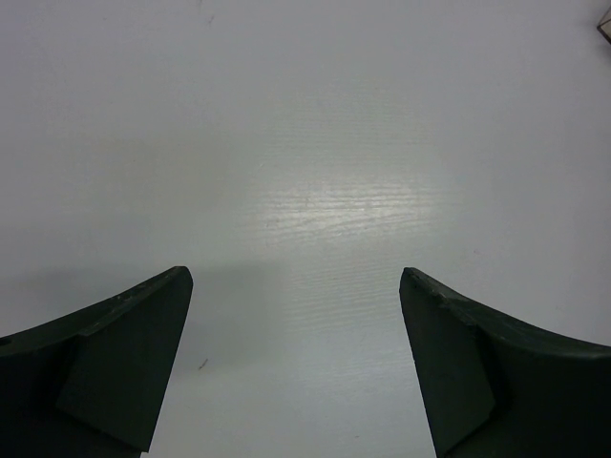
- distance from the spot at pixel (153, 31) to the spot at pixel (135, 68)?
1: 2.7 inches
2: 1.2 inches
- 2
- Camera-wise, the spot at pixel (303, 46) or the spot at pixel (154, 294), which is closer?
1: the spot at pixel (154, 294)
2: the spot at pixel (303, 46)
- 1
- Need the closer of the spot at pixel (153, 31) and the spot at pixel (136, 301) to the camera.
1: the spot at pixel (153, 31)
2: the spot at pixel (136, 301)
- 2
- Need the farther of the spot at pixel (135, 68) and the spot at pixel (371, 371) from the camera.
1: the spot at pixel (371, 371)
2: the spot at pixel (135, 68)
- 1
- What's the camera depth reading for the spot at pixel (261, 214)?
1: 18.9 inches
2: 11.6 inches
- 2
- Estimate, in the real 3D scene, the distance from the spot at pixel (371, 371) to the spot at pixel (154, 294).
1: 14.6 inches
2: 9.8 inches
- 2
